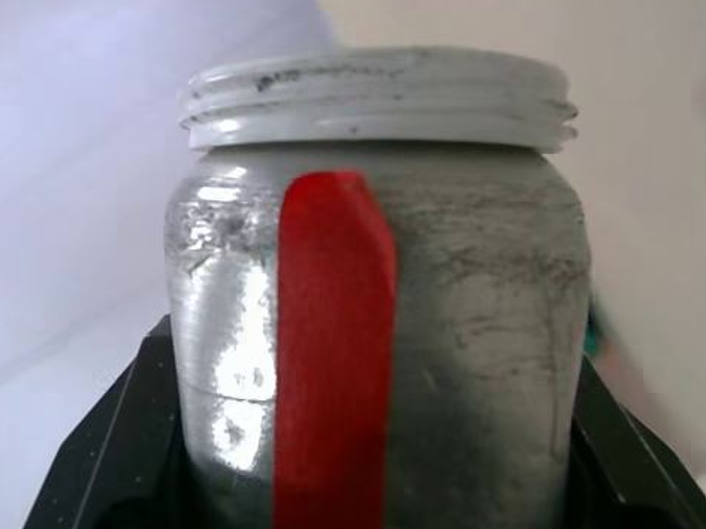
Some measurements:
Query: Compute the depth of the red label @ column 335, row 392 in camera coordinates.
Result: 5.5 cm
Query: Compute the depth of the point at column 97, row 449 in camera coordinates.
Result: 5.8 cm
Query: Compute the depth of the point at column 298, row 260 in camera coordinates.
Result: 5.4 cm
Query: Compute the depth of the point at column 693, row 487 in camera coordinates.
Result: 6.1 cm
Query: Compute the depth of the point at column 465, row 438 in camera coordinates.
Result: 5.7 cm
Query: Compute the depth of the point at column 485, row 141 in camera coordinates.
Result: 6.1 cm
